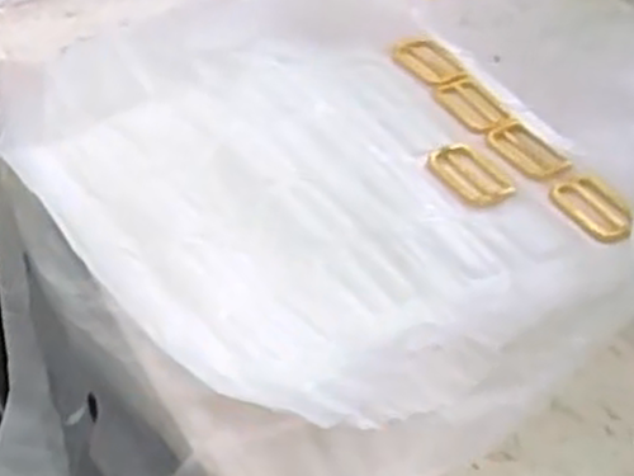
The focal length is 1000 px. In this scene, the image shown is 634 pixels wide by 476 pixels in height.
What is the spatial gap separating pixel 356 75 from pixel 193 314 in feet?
0.721

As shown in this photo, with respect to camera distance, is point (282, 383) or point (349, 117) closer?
point (282, 383)

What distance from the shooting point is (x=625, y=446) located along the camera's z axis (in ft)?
1.353

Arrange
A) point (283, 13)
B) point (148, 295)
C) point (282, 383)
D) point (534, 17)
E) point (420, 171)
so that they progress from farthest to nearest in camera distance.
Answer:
point (534, 17) → point (283, 13) → point (420, 171) → point (148, 295) → point (282, 383)

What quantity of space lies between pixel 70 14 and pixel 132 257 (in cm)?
23.5

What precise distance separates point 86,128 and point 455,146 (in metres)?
0.196

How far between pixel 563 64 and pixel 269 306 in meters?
0.309

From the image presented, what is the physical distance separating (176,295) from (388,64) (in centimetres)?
23.1

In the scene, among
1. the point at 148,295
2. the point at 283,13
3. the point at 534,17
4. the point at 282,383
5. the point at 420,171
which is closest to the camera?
the point at 282,383

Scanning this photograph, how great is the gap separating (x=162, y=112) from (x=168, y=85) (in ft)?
0.066

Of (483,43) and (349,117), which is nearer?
(349,117)

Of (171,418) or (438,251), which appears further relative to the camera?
(438,251)

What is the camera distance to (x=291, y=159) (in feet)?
1.676

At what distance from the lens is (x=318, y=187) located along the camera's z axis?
19.68 inches

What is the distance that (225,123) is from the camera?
1.742ft

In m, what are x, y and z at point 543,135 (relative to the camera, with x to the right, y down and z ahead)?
(0.122, -0.055, 0.552)

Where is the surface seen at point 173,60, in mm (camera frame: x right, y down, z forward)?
(-80, -99, 559)

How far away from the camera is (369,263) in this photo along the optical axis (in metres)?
0.464

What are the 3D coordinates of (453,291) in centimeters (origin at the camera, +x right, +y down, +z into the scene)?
(6.1, 2.4, 45.5)

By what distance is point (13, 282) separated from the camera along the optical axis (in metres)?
0.523

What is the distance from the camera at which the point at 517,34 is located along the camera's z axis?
663 millimetres

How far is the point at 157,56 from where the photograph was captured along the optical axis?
1.839ft

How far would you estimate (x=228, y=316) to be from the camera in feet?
1.400
